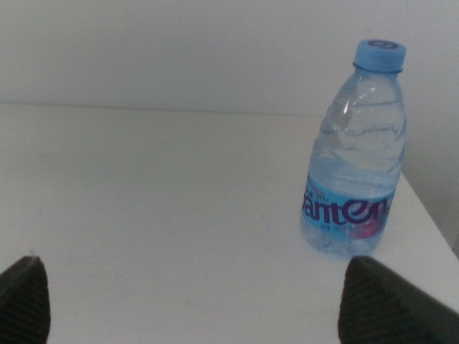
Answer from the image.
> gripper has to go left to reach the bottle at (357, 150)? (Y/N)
N
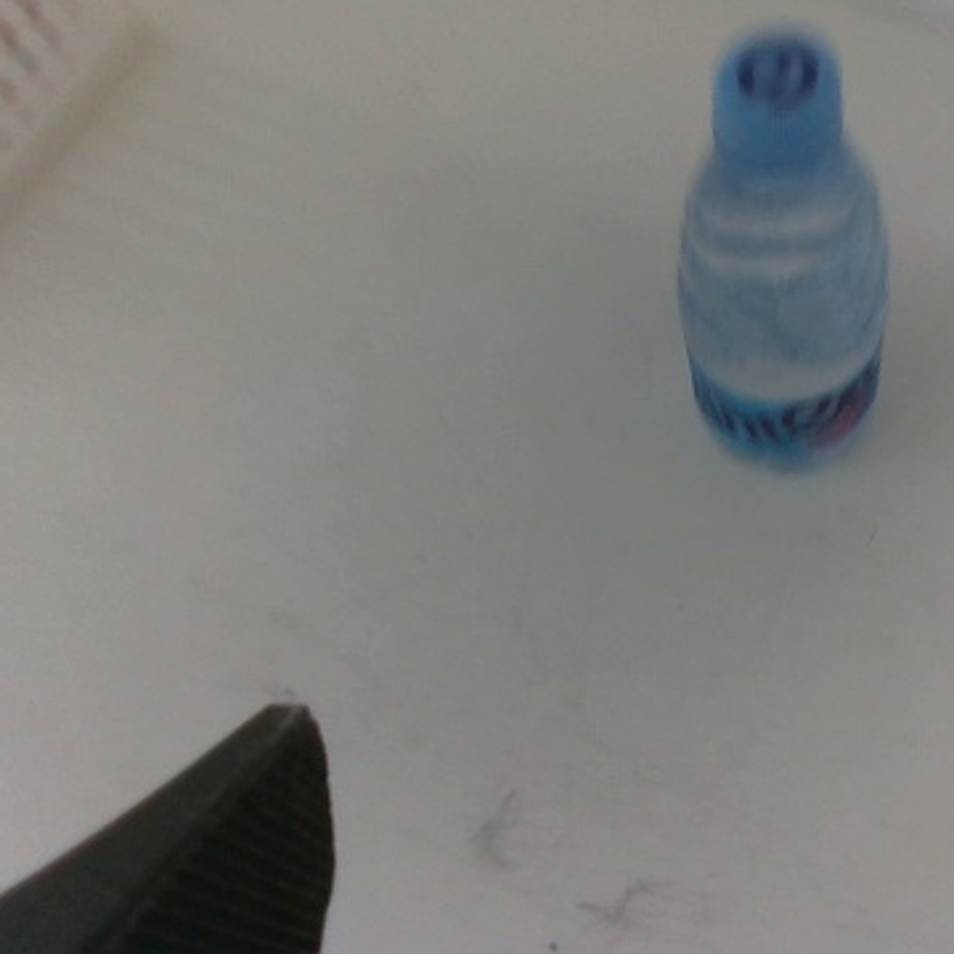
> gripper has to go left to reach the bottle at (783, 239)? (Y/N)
N
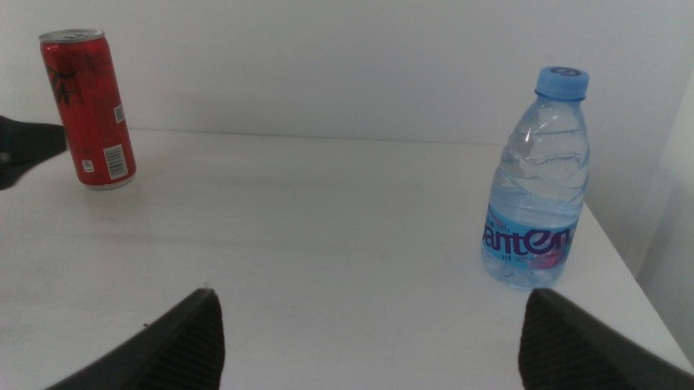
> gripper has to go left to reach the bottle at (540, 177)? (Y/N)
N
